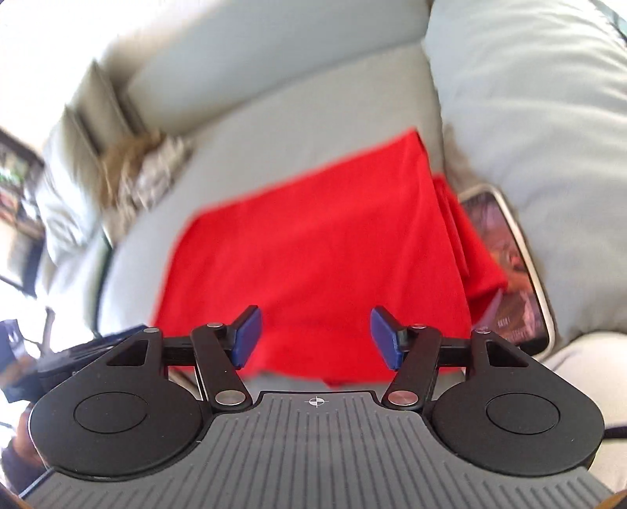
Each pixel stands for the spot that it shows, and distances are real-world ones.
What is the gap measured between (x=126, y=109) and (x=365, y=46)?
780mm

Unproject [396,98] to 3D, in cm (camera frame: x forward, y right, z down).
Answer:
(38.6, 11.2, -22.4)

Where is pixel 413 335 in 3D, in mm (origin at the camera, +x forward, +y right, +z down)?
(94, 31, 29)

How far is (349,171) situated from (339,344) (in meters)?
0.214

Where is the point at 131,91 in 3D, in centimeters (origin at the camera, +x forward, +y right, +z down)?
(68.5, -60.1, -50.3)

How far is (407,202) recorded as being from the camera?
277 millimetres

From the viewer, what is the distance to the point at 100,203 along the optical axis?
0.732 meters

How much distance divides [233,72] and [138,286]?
0.517 m

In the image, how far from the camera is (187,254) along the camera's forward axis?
1.325ft

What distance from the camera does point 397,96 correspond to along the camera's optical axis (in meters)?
0.389

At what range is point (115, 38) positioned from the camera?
1.854 feet

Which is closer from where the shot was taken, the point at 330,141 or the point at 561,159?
the point at 561,159

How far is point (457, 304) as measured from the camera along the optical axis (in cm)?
20.3

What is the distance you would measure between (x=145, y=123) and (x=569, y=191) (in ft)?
3.386

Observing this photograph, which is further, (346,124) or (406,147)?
(346,124)

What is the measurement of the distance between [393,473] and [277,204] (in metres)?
0.381

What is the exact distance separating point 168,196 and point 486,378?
2.249ft

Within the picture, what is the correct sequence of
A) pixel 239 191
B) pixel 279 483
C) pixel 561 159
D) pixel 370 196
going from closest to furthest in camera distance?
pixel 279 483 < pixel 561 159 < pixel 370 196 < pixel 239 191

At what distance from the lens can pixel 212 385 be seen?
6.2cm

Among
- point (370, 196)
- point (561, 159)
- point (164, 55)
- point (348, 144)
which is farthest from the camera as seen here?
point (164, 55)

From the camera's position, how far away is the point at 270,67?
21.58 inches

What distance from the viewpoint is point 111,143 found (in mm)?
731

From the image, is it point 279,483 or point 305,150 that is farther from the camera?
point 305,150
